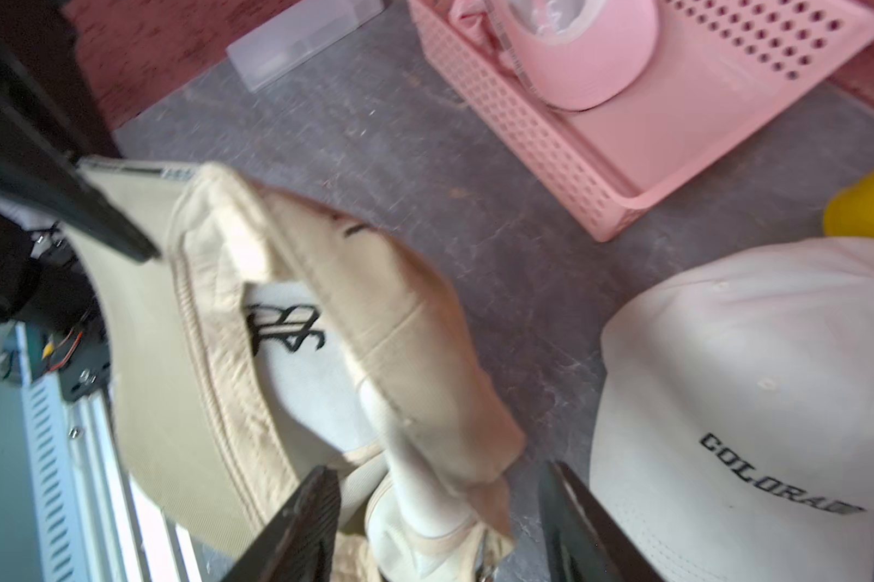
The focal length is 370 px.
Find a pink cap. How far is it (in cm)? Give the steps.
Position in the image: (586, 42)
Edges: (507, 50), (658, 14)
Size in the image = √((658 − 507)² + (50 − 14)²) = 155 px
True size ≈ 15.7 cm
Distance from the camera = focal length × true size / size in the image = 370 × 15.7 / 155 = 37.5 cm
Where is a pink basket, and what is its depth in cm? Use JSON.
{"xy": [540, 127], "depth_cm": 31.1}
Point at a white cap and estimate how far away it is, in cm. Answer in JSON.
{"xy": [766, 363], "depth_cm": 19.6}
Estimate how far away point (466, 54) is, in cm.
35.8
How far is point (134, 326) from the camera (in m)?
0.182
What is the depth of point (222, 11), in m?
0.556
